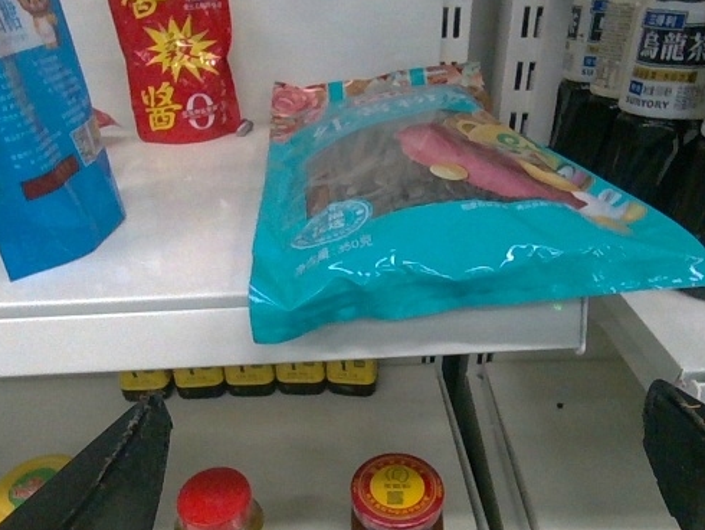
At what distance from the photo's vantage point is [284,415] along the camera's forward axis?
65.7cm

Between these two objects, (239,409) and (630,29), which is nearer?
(630,29)

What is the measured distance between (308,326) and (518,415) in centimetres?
48.5

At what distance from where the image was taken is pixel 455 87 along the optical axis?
0.47 m

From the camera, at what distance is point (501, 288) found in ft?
0.82

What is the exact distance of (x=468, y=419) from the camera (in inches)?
27.34

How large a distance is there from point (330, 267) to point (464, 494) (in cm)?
40.4

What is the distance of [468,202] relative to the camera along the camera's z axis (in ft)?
0.91

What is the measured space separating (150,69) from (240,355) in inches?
12.99

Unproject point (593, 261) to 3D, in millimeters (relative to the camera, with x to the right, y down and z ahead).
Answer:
(104, -1, 250)

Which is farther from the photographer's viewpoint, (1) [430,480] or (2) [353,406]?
(2) [353,406]

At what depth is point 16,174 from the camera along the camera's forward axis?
28.0 centimetres

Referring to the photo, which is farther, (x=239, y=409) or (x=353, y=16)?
(x=239, y=409)

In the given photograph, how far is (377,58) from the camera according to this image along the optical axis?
565 mm

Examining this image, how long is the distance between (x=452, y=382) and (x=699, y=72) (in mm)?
477

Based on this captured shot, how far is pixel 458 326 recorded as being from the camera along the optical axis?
0.27 metres

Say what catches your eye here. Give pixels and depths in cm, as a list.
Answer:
- shiny teal pouch [453, 210]: 27.1 cm

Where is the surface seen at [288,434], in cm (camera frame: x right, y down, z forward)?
(-7.2, 18.9, 63.1)
